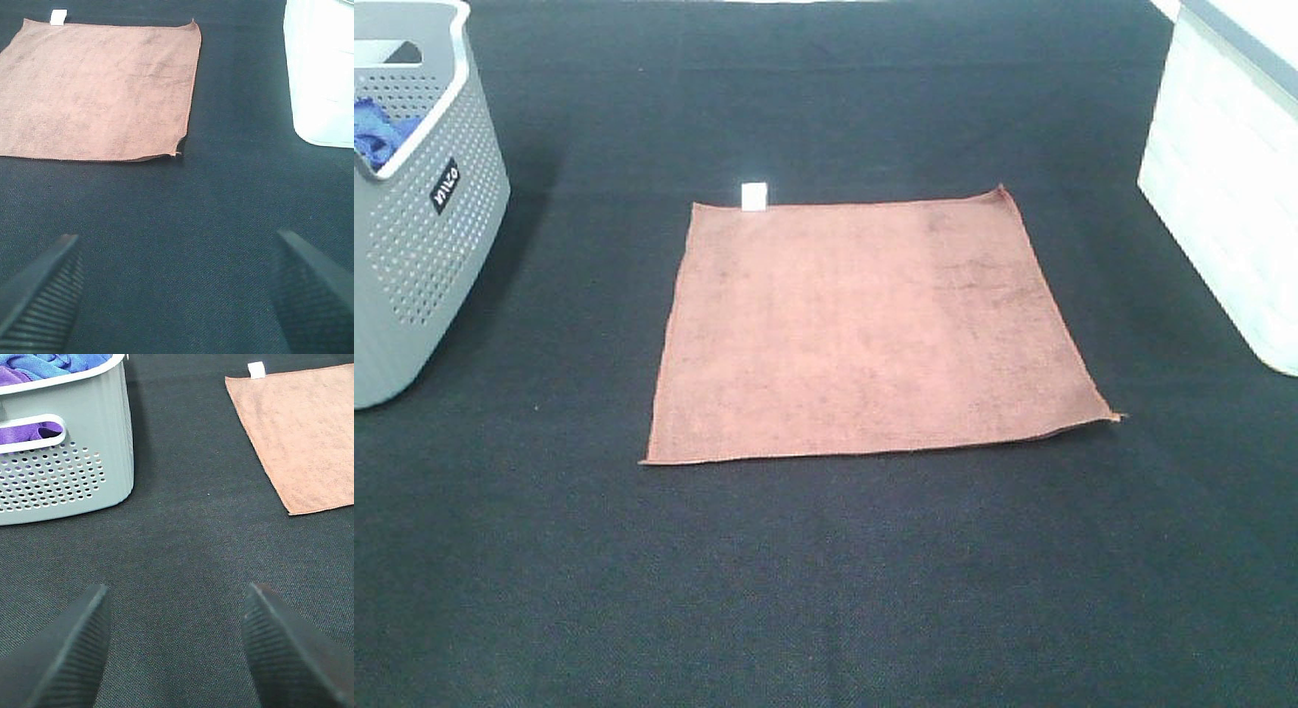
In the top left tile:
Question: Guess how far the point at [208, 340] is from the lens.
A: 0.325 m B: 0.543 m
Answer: A: 0.325 m

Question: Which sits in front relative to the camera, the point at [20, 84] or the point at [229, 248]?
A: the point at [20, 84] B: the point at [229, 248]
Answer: B: the point at [229, 248]

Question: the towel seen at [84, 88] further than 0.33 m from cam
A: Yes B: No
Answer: A: Yes

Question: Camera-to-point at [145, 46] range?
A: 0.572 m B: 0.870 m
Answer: A: 0.572 m

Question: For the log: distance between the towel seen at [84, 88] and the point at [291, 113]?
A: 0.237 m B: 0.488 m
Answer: A: 0.237 m

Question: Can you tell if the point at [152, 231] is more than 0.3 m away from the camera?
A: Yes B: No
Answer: A: Yes

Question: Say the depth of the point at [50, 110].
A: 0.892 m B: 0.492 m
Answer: B: 0.492 m

